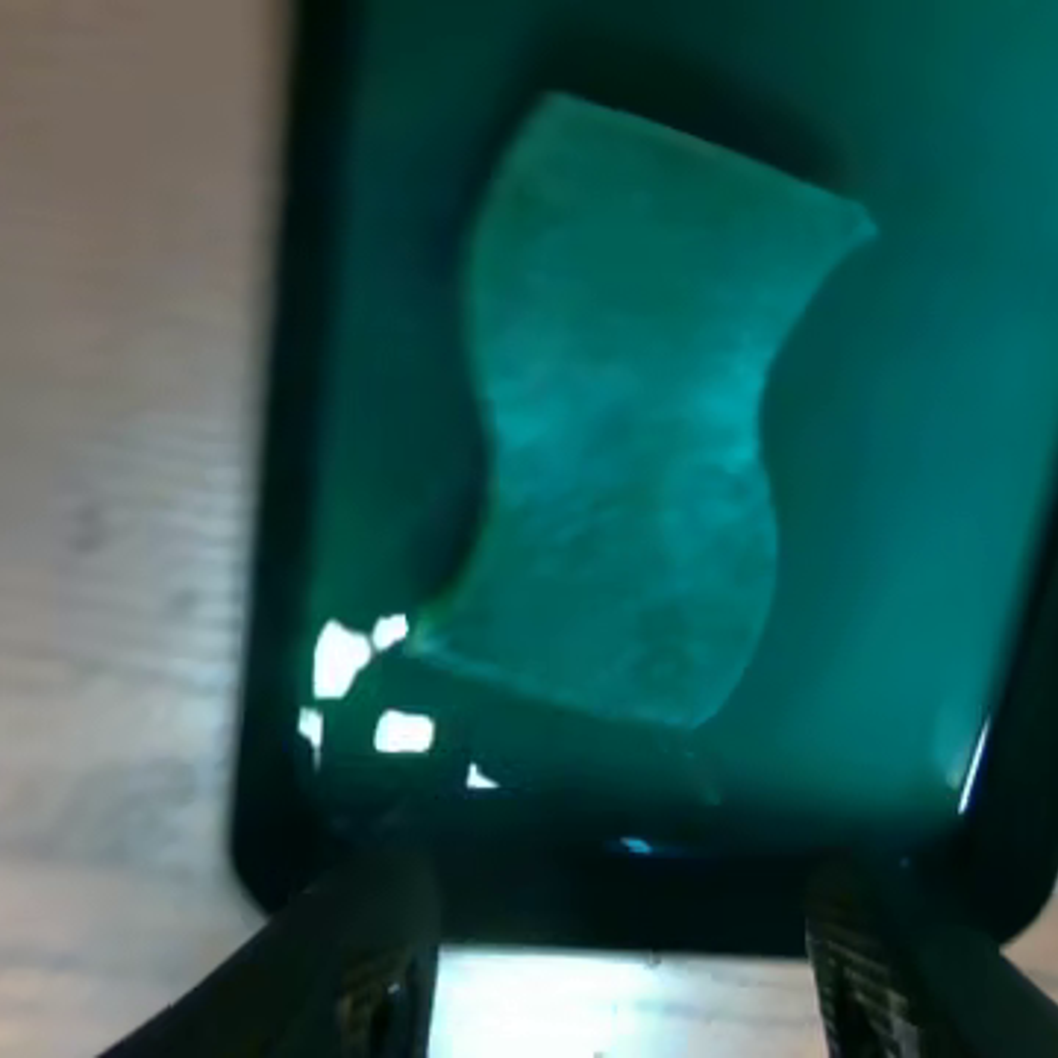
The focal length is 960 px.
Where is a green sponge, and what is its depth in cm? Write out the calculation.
Position in the image: (653, 254)
Opposite edges: (545, 699), (697, 141)
Size in the image = √((697 - 545)² + (699 - 141)²) = 578 px
Real size ≈ 11.3 cm
Depth = focal length × real size / size in the image = 960 × 11.3 / 578 = 18.8 cm
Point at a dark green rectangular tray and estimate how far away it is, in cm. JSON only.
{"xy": [1050, 133], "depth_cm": 21.0}
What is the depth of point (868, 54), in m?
0.200
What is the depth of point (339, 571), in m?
0.212
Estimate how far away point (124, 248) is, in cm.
19.2
